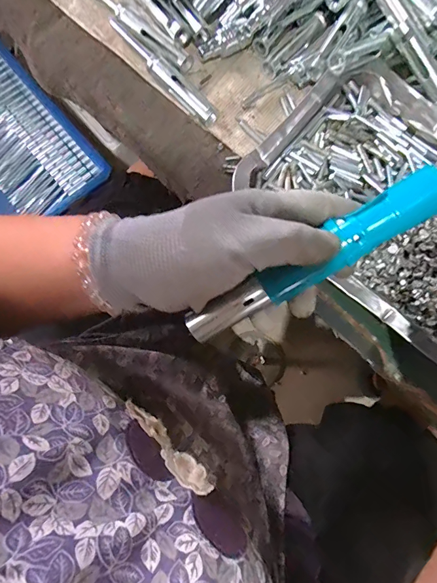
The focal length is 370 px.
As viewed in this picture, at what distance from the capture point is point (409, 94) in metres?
0.328

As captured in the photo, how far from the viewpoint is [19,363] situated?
21.7 cm

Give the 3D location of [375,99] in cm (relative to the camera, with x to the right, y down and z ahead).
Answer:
(13.9, -16.9, 33.0)

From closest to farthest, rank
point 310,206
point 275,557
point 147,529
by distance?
point 147,529 → point 310,206 → point 275,557

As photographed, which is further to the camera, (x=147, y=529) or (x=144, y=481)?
(x=144, y=481)

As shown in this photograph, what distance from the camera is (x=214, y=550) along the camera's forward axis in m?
0.198

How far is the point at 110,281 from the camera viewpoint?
0.716ft

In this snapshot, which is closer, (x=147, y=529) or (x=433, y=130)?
(x=147, y=529)

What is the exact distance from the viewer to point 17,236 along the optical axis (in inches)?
9.84

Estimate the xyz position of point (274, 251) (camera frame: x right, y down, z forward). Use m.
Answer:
(0.030, -0.021, 0.198)

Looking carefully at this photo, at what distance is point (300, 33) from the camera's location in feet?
1.130

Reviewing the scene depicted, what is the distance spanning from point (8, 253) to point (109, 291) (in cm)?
8.2

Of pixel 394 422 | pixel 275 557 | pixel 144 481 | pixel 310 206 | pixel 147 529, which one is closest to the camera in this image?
pixel 147 529

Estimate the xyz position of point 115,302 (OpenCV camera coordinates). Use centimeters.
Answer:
(-6.5, 0.7, 23.7)

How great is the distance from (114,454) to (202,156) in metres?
0.249

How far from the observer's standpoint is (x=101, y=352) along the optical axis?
1.242ft

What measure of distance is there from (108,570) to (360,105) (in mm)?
373

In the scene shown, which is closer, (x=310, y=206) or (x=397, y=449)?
(x=310, y=206)

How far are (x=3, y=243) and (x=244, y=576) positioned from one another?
251 millimetres

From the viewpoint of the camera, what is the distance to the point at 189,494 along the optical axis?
21.6cm

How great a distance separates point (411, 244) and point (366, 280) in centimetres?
5.4

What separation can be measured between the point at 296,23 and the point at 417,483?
0.467 metres

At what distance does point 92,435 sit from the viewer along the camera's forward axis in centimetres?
20.5
